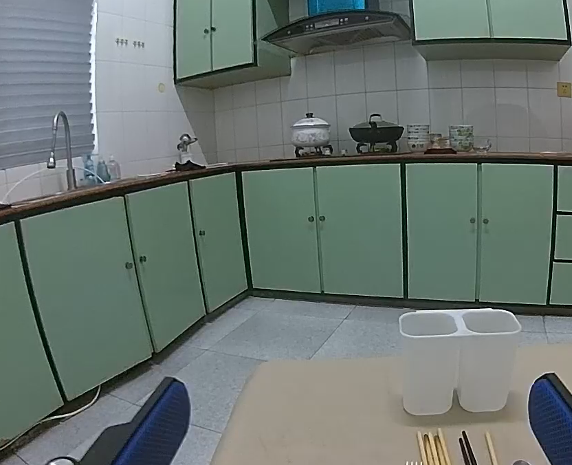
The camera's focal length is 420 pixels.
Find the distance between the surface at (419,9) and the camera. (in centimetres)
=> ~181.1 cm
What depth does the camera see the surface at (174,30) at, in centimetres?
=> ~251.6 cm
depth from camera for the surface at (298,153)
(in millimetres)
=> ~2430 mm
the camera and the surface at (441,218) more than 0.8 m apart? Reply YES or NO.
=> YES
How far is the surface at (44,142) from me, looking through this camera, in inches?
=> ~70.5 in
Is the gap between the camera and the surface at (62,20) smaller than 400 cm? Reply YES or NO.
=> YES
